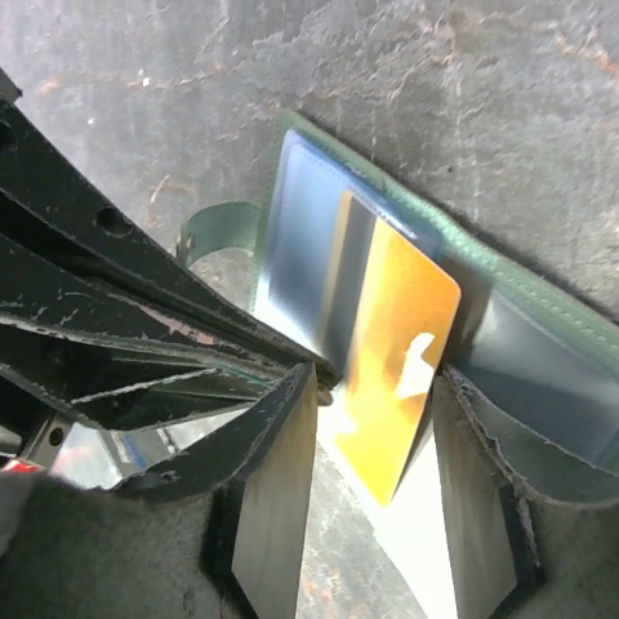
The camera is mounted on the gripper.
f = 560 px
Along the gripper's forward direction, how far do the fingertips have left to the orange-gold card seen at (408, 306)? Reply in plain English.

Along where the gripper points, the separation between its tips and the orange-gold card seen at (408, 306) is 1.6 cm.

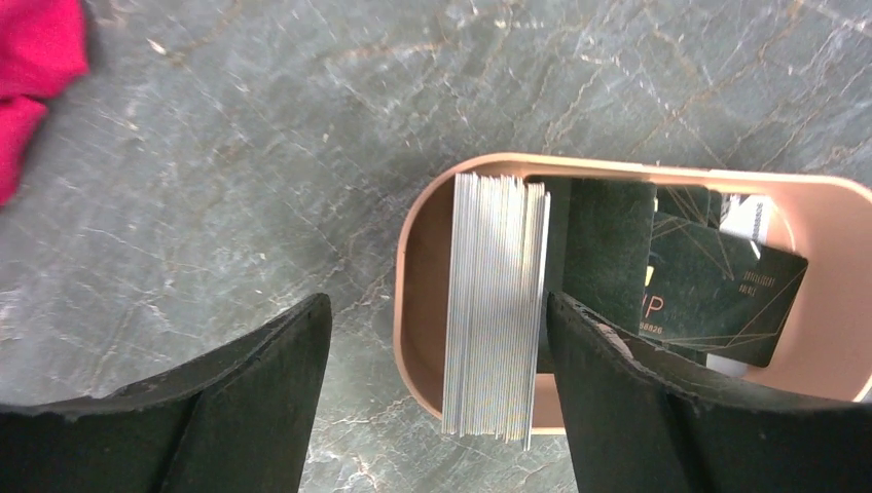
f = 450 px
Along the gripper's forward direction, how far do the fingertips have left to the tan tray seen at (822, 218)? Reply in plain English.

Along where the gripper points, the separation between its tips and the tan tray seen at (822, 218) is 4.4 cm.

